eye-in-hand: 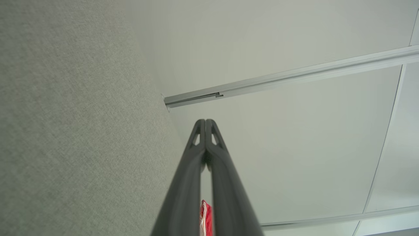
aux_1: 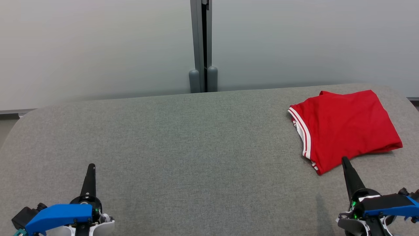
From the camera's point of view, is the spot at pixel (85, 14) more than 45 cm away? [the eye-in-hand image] No
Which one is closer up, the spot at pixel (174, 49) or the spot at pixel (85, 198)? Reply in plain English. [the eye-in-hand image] The spot at pixel (85, 198) is the nearer one.
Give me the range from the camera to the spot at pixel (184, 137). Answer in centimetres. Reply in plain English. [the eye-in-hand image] About 86.5 cm from the camera.
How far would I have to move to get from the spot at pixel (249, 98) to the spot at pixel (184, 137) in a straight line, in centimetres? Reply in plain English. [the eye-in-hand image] Estimated: 39.6 cm.
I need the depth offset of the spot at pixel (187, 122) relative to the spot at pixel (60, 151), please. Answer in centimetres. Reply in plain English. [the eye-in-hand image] Looks like 68.2 cm.
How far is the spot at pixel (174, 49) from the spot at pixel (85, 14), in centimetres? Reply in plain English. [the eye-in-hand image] approx 46.6 cm
